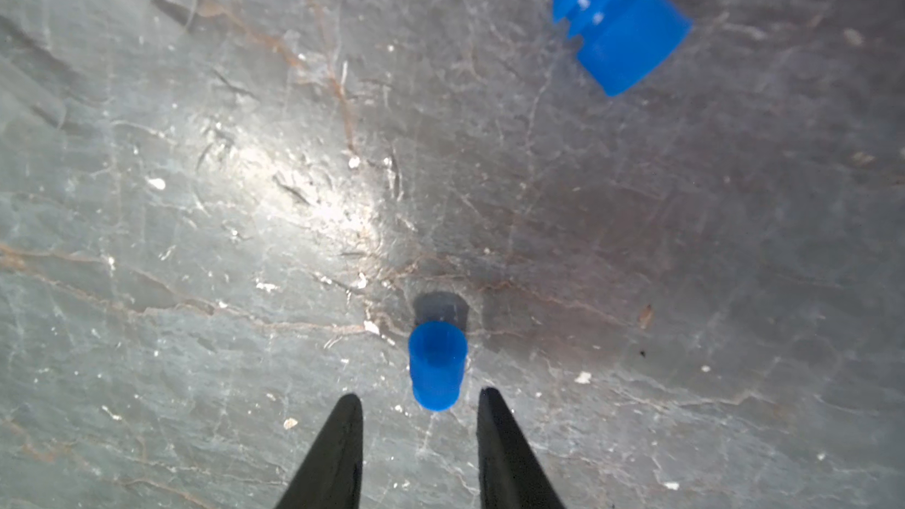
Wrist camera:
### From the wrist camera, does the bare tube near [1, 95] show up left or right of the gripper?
Left

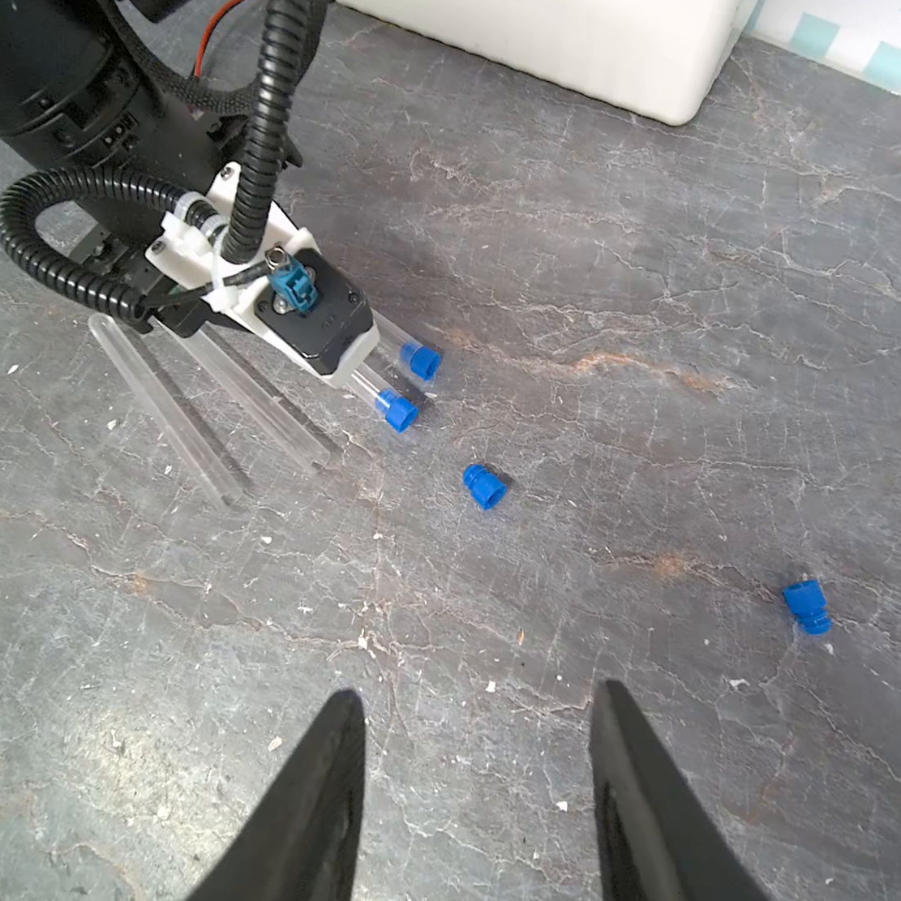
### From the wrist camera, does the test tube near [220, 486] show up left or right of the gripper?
Left

